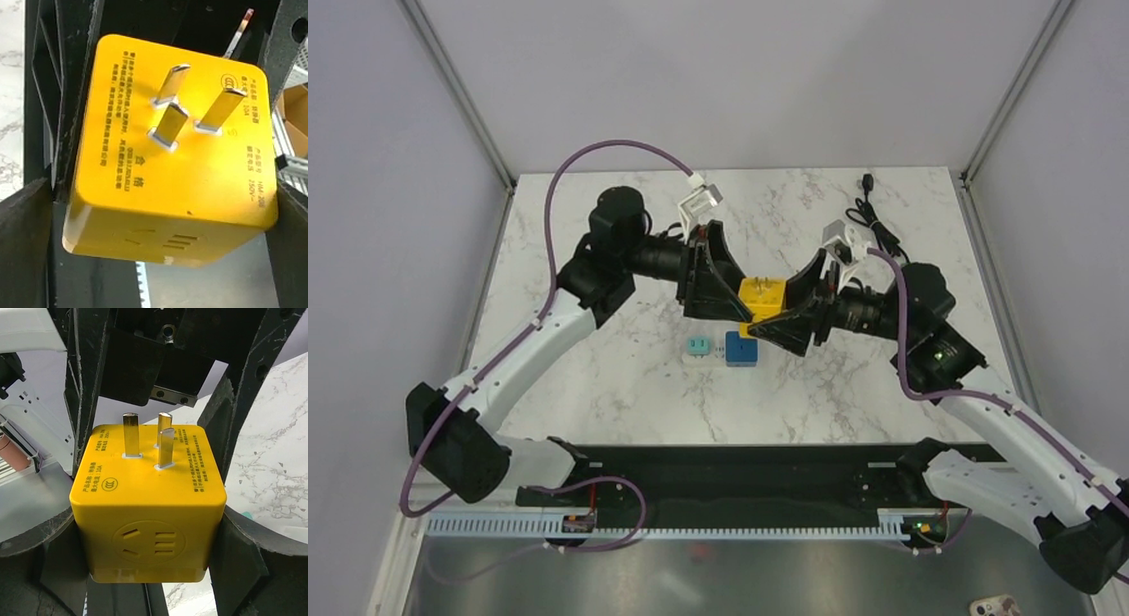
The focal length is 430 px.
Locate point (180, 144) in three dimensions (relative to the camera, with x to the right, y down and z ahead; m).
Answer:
(0.008, -0.003, 0.124)

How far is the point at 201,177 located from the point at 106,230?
0.032 meters

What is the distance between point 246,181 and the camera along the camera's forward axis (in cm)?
12.5

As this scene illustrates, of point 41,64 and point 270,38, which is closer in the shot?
point 270,38

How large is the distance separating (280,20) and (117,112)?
7.6 centimetres

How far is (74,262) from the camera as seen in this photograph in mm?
508

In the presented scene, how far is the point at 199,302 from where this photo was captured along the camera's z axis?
59.5 cm

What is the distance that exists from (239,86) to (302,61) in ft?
3.149

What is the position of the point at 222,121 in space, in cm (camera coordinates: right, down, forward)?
(2.0, -1.0, 12.5)

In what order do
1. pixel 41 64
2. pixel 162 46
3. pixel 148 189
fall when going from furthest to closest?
pixel 41 64 → pixel 162 46 → pixel 148 189

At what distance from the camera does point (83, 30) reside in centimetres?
14.3

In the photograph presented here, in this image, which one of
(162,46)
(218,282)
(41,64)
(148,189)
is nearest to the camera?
(148,189)

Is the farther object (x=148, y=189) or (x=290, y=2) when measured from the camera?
(x=290, y=2)

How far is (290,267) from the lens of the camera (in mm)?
116

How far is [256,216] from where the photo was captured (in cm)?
12.1

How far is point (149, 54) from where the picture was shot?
0.445 ft

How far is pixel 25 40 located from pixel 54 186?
53.8cm

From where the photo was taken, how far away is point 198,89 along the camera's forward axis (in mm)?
136

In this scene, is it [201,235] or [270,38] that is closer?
[201,235]

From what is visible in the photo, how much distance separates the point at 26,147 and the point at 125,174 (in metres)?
0.459

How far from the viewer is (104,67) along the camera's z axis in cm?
12.9

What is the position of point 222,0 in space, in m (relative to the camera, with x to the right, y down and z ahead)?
(0.029, -0.065, 0.176)

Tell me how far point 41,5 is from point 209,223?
11.4 centimetres
